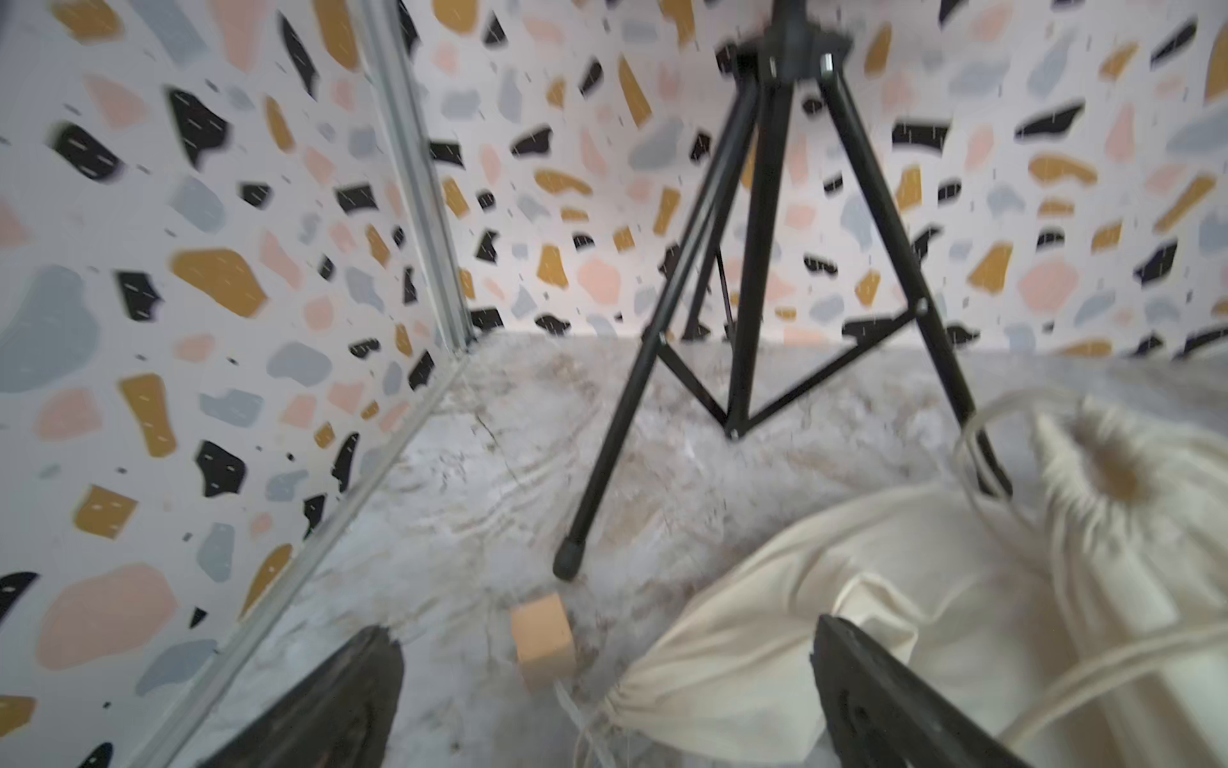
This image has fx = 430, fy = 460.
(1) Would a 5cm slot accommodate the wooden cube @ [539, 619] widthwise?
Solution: yes
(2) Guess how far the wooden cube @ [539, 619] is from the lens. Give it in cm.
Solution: 22.8cm
